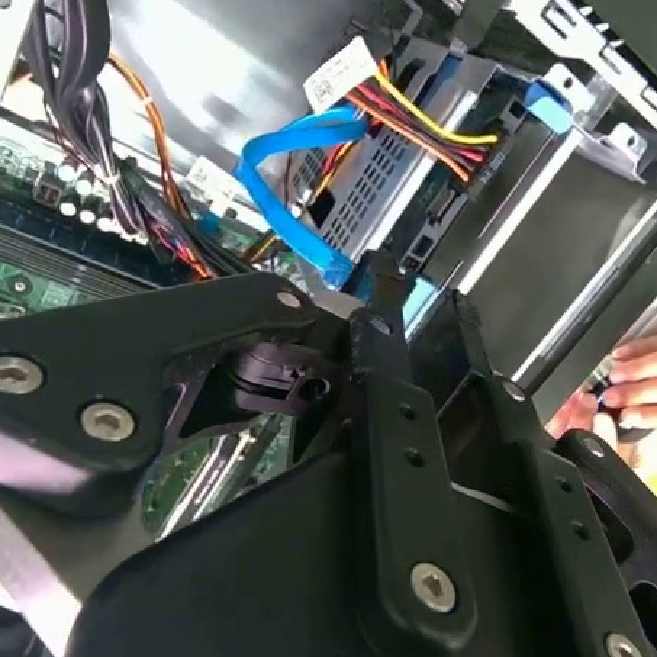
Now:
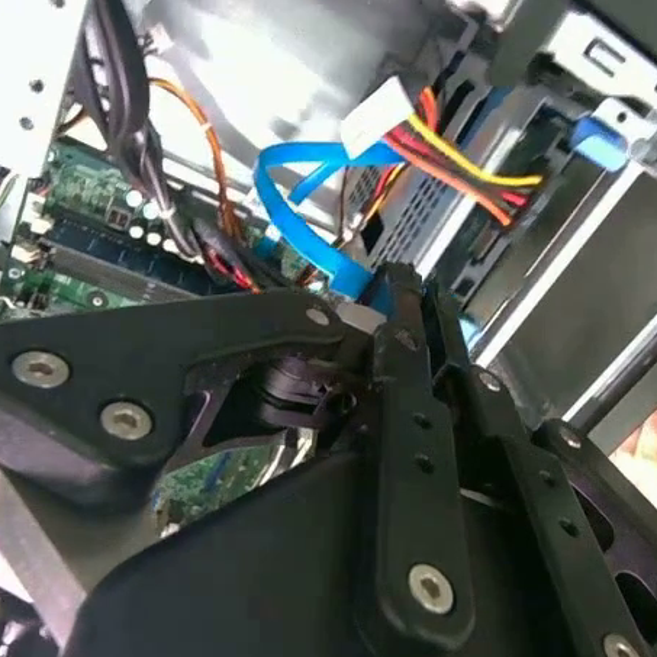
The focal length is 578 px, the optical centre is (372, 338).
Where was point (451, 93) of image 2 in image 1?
[401, 70]
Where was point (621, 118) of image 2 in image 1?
[567, 84]
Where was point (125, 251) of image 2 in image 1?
[55, 229]
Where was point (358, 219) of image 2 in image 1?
[307, 195]
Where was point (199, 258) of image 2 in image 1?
[141, 234]
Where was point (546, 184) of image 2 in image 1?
[502, 143]
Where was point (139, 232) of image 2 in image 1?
[71, 210]
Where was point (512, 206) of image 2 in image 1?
[472, 163]
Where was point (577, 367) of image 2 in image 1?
[521, 333]
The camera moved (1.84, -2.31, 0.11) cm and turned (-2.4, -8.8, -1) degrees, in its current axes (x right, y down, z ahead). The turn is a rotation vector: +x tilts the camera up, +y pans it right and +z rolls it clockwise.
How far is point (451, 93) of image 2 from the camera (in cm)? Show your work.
Same point in image 1: (401, 70)
Lens distortion: small
With the camera's turn undone = (401, 70) rotated by (2.4, 8.8, 1) degrees = (498, 35)
Disparity in y = 35 − 93 = -58 px
Pixels from centre = 35 − 338 = -303 px
Depth = (focal length × move down − pixels from centre × move ahead) / disparity = (578 × (-2.31) − (-303) × 0.11) / (-58) = (-1335.18 − (-33.33)) / (-58) = -1301.85 / (-58) = 22.4 cm
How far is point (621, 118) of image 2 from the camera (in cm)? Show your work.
Same point in image 1: (567, 84)
Lens distortion: small
With the camera's turn undone = (567, 84) rotated by (2.4, 8.8, 1) degrees = (683, 40)
Disparity in y = 40 − 118 = -78 px
Pixels from centre = 40 − 338 = -298 px
Depth = (focal length × move down − pixels from centre × move ahead) / disparity = (578 × (-2.31) − (-298) × 0.11) / (-78) = (-1335.18 − (-32.78)) / (-78) = -1302.4 / (-78) = 16.7 cm
